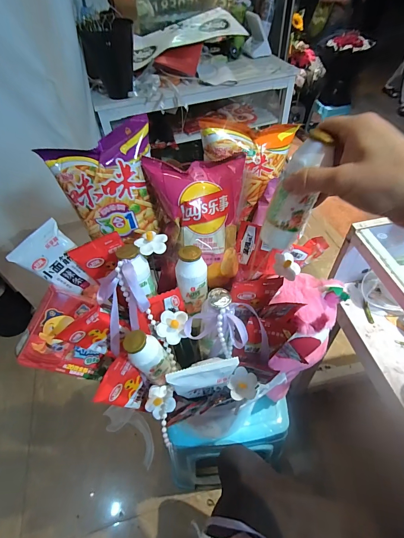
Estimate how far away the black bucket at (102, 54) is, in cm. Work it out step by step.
Edge pixels: (109, 9), (109, 98)
Real span ≈ 29.6 cm
Apparent span = 98 - 9 = 89 px
Focal length ≈ 290 px
Depth = focal length · real span / apparent span = 290 · 29.6 / 89 = 96.4 cm
